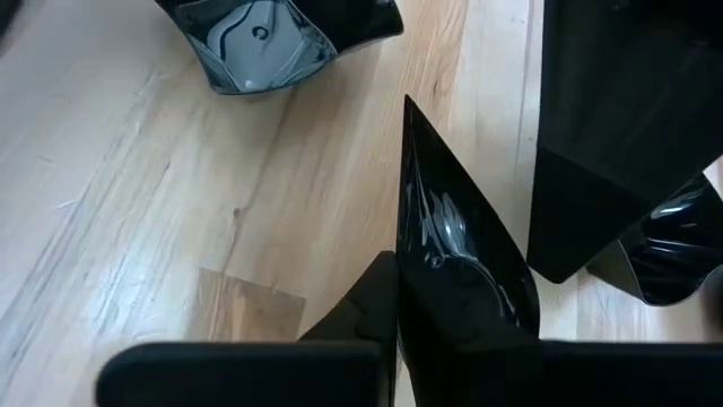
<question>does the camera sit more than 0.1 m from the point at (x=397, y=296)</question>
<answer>No.</answer>
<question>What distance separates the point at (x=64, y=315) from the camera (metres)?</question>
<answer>0.112 m.</answer>
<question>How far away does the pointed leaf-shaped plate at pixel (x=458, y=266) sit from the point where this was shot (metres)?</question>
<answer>0.104 m.</answer>
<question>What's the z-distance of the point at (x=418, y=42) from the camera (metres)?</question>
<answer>0.198 m.</answer>
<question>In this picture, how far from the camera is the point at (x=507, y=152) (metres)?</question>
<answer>0.195 m.</answer>
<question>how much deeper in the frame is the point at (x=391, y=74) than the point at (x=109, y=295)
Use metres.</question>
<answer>0.068 m.</answer>
